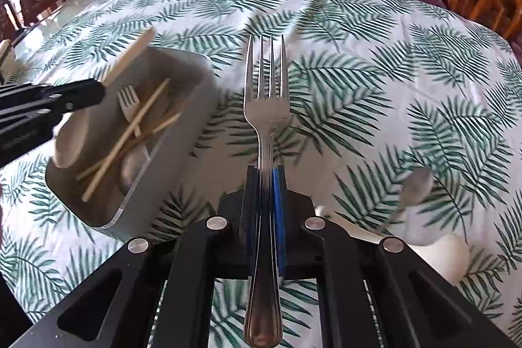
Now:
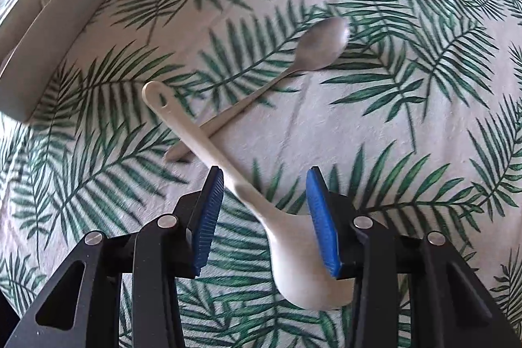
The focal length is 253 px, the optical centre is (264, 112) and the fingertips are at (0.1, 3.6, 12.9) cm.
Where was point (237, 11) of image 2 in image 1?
[352, 157]
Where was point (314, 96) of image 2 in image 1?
[413, 223]
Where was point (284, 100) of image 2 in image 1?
[397, 229]
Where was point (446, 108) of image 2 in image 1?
[482, 213]
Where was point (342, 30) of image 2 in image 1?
[429, 176]
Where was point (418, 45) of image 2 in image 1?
[466, 171]
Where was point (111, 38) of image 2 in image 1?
[237, 172]
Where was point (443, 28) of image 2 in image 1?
[479, 151]
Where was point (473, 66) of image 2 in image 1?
[497, 176]
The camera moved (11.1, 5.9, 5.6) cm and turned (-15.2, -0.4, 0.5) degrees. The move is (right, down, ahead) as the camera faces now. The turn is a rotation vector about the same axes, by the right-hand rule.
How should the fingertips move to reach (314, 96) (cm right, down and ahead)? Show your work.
Match in image 1: (413, 223)
Lens distortion: too large to triangulate
Depth ≈ 15.2 cm
Right of the camera = (x - centre x) * depth / focal length = (314 - 264) * 15.2 / 253 = 3.0 cm
Down from the camera = (y - centre y) * depth / focal length = (96 - 112) * 15.2 / 253 = -1.0 cm
Offset = (right, down, depth) - fingertips = (3.0, -1.0, 15.2) - (0.1, 3.6, 12.9) = (2.9, -4.6, 2.3) cm
Between the fingers? no
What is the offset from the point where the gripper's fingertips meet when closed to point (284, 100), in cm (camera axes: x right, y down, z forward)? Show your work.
Match in image 1: (397, 229)
Lens distortion: too large to triangulate
Depth ≈ 15.2 cm
Right of the camera = (x - centre x) * depth / focal length = (284 - 264) * 15.2 / 253 = 1.2 cm
Down from the camera = (y - centre y) * depth / focal length = (100 - 112) * 15.2 / 253 = -0.7 cm
Offset = (right, down, depth) - fingertips = (1.2, -0.7, 15.2) - (0.1, 3.6, 12.9) = (1.1, -4.3, 2.3) cm
Between the fingers? no
